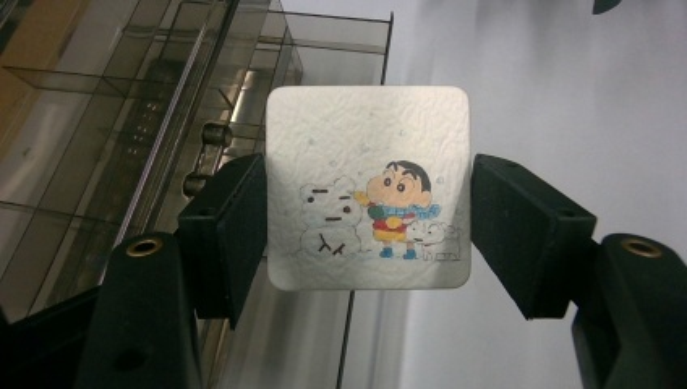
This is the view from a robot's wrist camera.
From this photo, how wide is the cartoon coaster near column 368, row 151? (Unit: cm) 5.5cm.
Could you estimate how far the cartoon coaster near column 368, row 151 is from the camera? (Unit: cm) 9.5cm.
